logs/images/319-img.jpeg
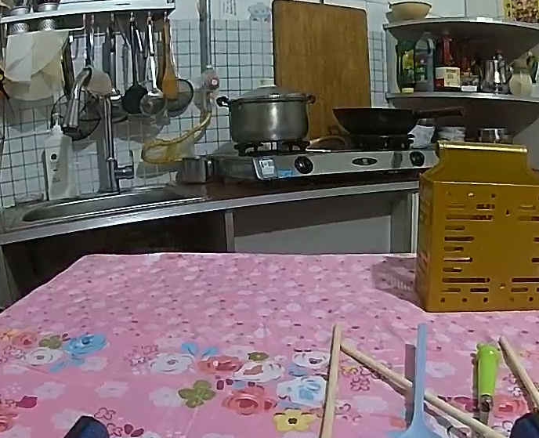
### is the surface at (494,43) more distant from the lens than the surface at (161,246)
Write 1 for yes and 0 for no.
1

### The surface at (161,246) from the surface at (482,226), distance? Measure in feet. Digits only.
3.1

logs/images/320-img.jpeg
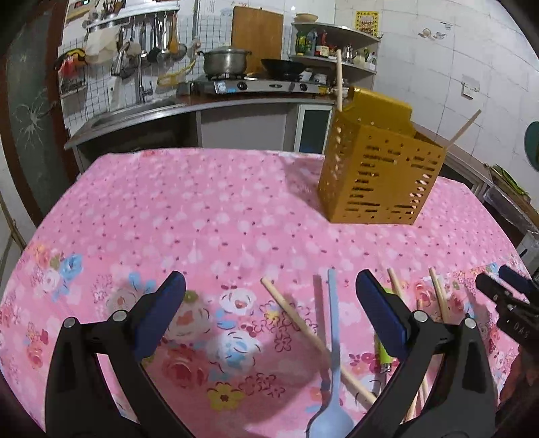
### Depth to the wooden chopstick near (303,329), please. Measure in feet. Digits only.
0.5

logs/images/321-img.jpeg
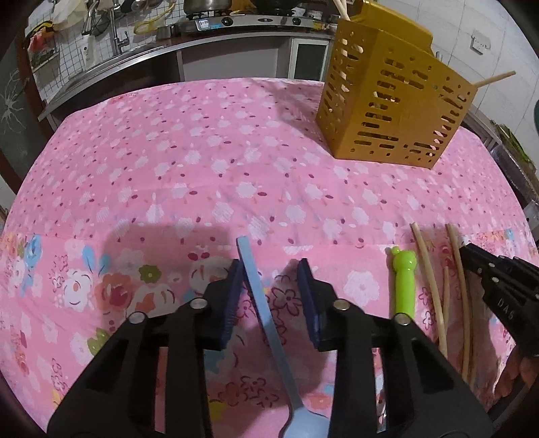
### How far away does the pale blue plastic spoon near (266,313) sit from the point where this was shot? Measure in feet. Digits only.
0.4

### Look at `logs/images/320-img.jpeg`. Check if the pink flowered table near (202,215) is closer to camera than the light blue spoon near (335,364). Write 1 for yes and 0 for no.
0

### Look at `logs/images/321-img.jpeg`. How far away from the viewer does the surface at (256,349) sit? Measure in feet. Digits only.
0.3

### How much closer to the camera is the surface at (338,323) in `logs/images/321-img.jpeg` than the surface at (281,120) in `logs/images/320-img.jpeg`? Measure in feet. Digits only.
3.6

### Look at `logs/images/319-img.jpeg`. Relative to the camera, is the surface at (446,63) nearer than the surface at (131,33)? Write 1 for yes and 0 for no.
0

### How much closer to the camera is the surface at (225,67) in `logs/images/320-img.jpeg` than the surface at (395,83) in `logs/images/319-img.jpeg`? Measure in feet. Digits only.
3.8

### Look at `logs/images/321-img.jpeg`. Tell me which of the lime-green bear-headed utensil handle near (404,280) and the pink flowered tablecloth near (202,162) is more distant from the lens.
pink flowered tablecloth

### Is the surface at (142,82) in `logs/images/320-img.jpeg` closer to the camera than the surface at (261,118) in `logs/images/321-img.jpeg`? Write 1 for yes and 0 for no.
0

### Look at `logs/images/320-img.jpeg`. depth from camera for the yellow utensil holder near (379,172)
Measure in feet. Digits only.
0.7

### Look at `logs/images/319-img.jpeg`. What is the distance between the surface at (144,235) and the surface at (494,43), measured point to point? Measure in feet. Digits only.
5.5

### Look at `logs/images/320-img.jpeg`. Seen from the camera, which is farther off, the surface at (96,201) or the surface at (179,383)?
surface at (96,201)

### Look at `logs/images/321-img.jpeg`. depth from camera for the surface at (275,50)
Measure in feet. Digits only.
2.8

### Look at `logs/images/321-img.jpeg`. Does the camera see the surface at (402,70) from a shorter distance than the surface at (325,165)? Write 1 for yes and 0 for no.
1

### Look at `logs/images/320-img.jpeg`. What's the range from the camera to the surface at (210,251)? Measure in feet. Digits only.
0.7

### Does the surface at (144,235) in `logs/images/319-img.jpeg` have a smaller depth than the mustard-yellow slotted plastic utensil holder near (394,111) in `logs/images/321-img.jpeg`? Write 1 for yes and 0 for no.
0

